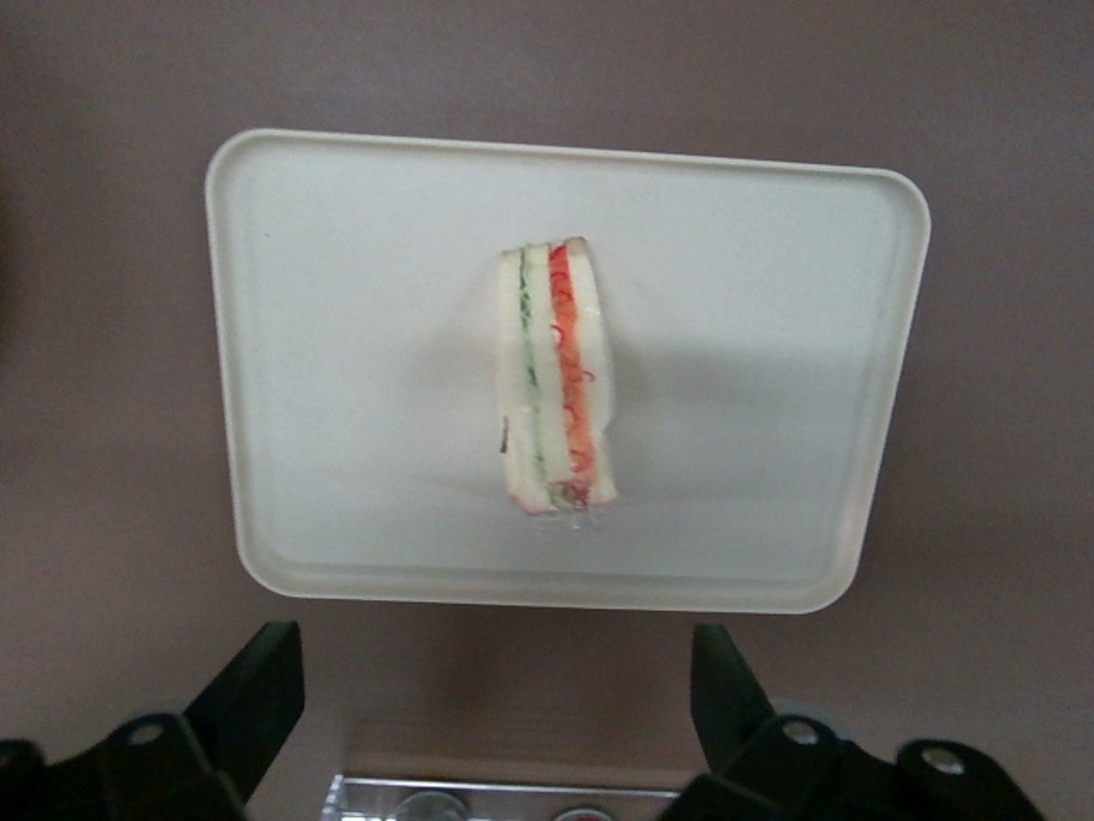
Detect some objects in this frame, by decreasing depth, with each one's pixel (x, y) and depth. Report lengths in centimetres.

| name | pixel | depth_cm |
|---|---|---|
| white plastic tray | [759, 315] | 36.9 |
| wrapped sandwich | [554, 382] | 33.9 |

